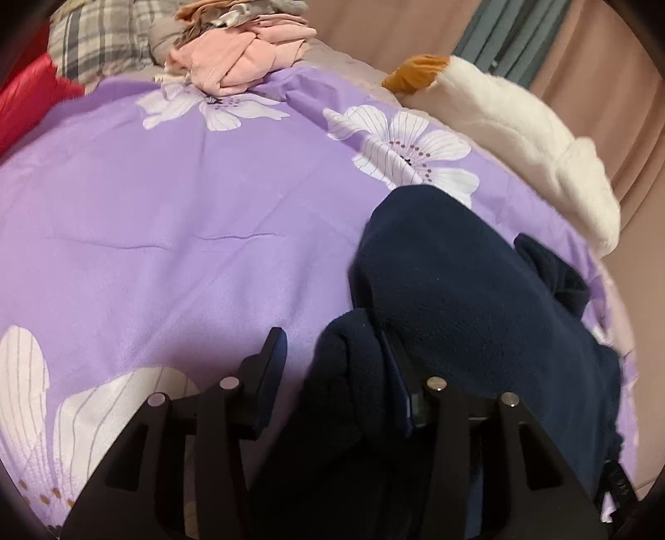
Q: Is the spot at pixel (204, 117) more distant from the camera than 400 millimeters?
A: No
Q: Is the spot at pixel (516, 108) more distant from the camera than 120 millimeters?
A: Yes
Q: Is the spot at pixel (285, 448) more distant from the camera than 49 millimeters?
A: Yes
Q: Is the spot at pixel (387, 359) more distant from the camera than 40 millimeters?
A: Yes
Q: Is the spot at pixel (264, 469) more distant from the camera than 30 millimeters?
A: Yes
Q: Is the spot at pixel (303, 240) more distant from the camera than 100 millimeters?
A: Yes
